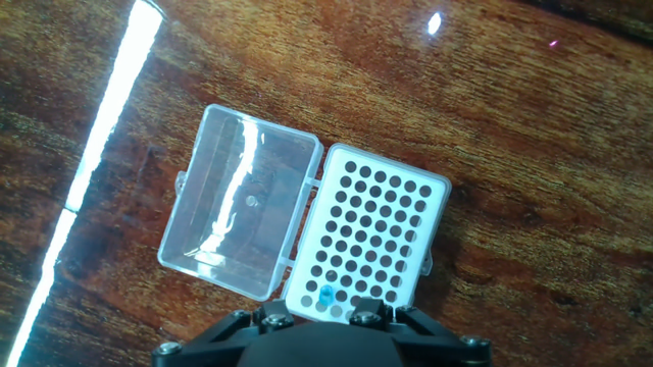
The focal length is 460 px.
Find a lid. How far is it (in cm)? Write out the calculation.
Location: (243, 193)
Opposite edges: (216, 284), (267, 122)
Apparent size = √((267 − 216)² + (284 − 122)²) = 170 px
Real size ≈ 12.8 cm
Distance = focal length × real size ÷ apparent size = 460 × 12.8 ÷ 170 = 34.6 cm
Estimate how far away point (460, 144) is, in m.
0.363
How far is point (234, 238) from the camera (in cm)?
36.1
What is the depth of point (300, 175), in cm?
36.1
